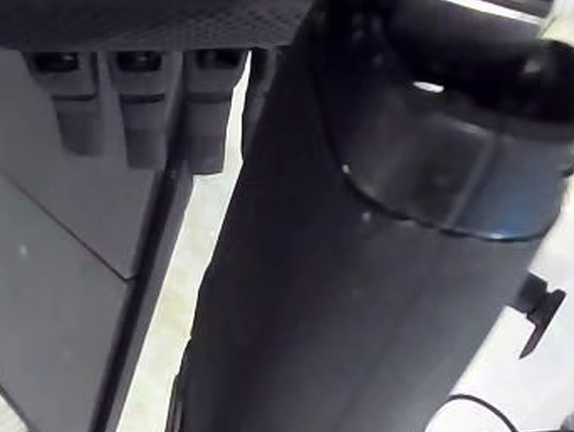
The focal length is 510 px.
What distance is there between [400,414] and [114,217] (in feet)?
1.391

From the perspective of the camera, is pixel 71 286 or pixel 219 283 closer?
pixel 219 283

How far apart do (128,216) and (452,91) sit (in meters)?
0.425

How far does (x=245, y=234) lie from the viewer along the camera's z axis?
6.5cm

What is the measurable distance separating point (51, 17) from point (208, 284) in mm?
43

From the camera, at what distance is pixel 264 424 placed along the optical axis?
0.242 ft

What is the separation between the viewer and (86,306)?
0.531 metres

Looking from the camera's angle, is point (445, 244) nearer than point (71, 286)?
Yes

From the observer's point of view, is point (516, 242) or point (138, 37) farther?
point (138, 37)

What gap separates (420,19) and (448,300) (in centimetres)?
3.0

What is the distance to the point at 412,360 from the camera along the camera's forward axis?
0.067m

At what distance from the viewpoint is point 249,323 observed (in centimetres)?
6.7

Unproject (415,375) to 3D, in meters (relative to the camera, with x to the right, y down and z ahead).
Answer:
(0.016, 0.020, 0.069)

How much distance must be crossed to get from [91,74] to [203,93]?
0.110 ft

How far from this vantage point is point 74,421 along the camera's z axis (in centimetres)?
62.3

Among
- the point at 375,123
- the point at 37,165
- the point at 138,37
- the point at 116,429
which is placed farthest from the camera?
the point at 116,429

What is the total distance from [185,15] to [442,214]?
0.138ft

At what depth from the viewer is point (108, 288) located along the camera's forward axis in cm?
49.8

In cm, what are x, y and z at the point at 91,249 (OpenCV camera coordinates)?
(-19.6, 3.3, 49.2)

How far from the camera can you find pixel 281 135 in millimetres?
59

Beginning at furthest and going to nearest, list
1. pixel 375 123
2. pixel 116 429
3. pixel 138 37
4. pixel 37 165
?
pixel 116 429 → pixel 37 165 → pixel 138 37 → pixel 375 123

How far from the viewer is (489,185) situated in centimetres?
5.2

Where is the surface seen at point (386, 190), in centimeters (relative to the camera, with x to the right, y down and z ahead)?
(1.0, -0.3, 5.3)
